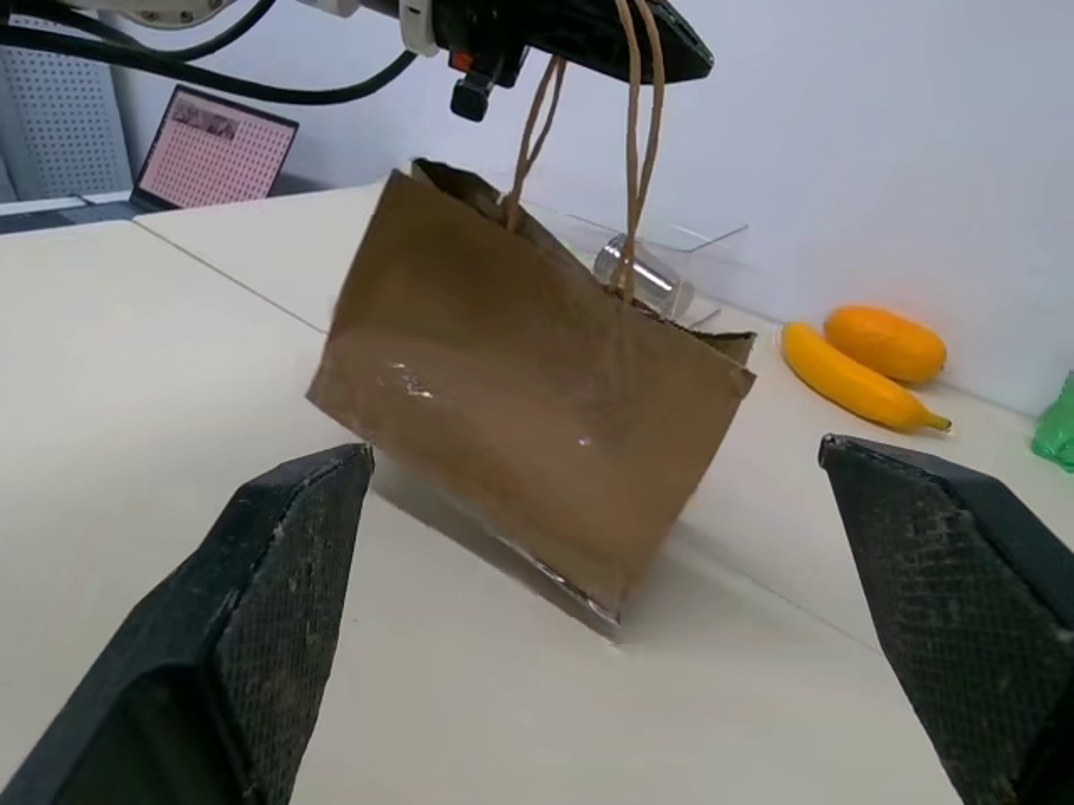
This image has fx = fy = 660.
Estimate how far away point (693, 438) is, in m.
0.275
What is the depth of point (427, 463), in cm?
32.1
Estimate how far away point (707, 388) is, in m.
0.267
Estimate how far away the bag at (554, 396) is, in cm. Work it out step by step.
Physical size ≈ 18.2 cm
Opposite edges: (355, 265), (694, 488)
Size in pixels = √((694 - 355)² + (488 - 265)²) = 406 px
Distance from the camera = focal length × physical size / size in pixels = 660 × 18.2 / 406 = 29.6 cm
